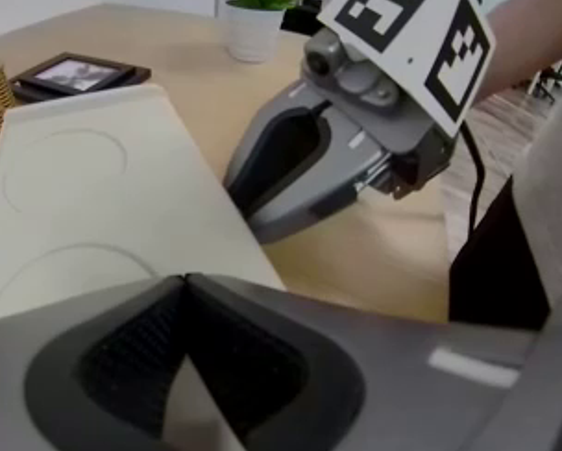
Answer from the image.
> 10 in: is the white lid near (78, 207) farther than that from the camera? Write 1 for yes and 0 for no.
0
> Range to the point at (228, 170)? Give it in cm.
20.7 cm.
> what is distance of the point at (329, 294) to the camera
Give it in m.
0.229 m.
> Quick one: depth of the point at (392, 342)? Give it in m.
0.074 m.
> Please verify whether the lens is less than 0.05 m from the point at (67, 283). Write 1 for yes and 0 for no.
0
